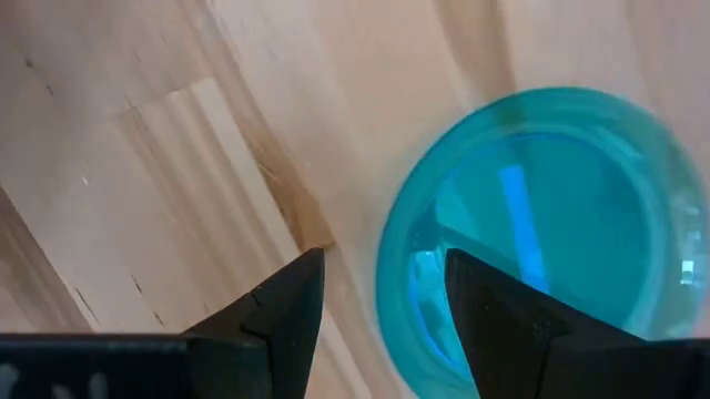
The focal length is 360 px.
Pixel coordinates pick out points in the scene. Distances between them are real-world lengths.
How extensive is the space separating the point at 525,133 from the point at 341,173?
0.089 meters

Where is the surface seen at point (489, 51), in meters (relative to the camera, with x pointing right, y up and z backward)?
(0.060, 0.068, -0.161)

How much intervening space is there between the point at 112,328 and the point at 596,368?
173mm

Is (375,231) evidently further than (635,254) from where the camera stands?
No

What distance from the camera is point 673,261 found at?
0.189 m

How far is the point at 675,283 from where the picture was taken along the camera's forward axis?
190 millimetres

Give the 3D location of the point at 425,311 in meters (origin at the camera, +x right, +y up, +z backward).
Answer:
(0.032, -0.052, -0.171)

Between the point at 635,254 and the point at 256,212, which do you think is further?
the point at 635,254

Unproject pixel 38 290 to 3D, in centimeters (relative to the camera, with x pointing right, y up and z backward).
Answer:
(-12.9, -3.6, -14.4)

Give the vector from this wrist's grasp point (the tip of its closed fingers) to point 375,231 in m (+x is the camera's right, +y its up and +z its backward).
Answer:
(-0.002, 0.006, -0.053)

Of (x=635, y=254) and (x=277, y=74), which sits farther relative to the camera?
(x=635, y=254)

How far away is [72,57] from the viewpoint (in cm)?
13.5

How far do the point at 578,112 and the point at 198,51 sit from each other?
17.3 centimetres

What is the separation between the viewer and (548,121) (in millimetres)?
170

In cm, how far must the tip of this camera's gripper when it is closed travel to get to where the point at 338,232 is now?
5.4

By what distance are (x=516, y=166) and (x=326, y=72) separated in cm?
9.8

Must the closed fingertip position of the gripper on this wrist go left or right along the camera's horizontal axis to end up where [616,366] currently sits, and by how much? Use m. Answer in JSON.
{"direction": "right", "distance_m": 0.024}

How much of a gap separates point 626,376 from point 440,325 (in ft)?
0.439

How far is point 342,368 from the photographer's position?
168mm

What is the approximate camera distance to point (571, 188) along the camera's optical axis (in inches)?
6.89

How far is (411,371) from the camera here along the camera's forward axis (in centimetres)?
17.4

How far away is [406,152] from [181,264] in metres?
0.108

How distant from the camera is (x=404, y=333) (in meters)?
0.171

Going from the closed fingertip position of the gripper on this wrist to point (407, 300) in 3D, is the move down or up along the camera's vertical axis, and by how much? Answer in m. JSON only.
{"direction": "down", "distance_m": 0.027}

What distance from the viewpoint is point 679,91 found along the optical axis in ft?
0.587
